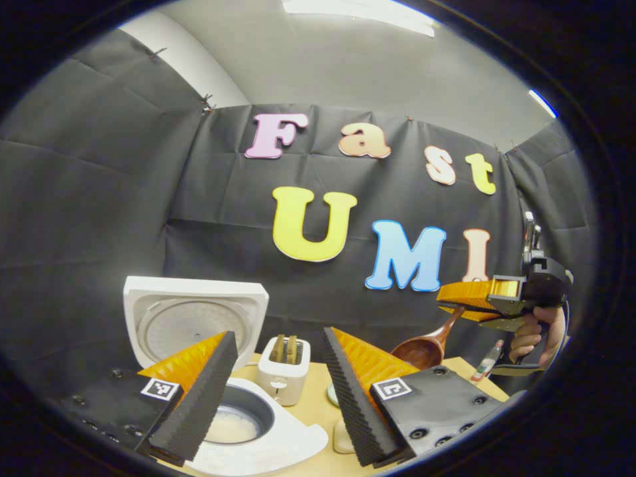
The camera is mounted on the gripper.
[INFO] the surface at column 316, row 279 observed depth: 85.8 cm.
[INFO] depth at the surface at column 217, row 252: 84.2 cm.
[INFO] range to the surface at column 218, row 150: 92.3 cm.
[INFO] the surface at column 170, row 236 camera range: 82.2 cm.
[INFO] the surface at column 266, row 242 distance to camera: 86.6 cm.
